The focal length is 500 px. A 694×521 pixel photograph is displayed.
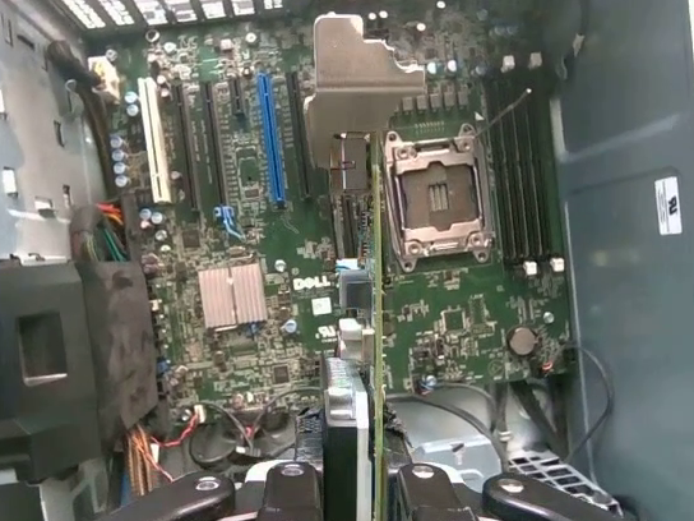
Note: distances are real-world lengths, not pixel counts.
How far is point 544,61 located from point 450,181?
108mm

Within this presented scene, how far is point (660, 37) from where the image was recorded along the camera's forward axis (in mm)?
268

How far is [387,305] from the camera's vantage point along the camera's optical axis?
373 millimetres

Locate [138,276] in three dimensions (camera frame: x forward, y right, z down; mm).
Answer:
(324, -137, 11)

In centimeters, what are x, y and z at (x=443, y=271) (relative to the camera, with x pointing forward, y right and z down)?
(37.7, 7.1, 0.8)

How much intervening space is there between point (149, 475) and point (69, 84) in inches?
9.72

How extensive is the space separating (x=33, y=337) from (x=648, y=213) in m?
0.329

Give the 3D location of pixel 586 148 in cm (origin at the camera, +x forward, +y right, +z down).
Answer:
(35.0, 16.3, -7.6)

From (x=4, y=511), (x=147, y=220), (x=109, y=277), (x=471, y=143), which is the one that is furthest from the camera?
(x=471, y=143)

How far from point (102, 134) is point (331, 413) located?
0.307 metres

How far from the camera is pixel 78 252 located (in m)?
0.286

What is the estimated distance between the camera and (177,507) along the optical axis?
0.286 feet

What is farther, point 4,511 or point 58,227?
point 58,227

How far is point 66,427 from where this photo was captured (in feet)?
0.754

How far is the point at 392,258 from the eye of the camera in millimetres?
373

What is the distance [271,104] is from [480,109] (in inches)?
6.06

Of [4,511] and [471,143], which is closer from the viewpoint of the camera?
[4,511]

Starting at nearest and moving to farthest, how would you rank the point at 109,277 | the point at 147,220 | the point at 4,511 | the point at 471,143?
the point at 4,511 < the point at 109,277 < the point at 147,220 < the point at 471,143

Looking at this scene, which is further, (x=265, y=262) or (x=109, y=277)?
(x=265, y=262)

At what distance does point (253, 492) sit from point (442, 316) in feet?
0.945

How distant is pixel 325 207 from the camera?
368 mm

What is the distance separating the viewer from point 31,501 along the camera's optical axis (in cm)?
22.4

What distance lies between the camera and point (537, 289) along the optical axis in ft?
1.260
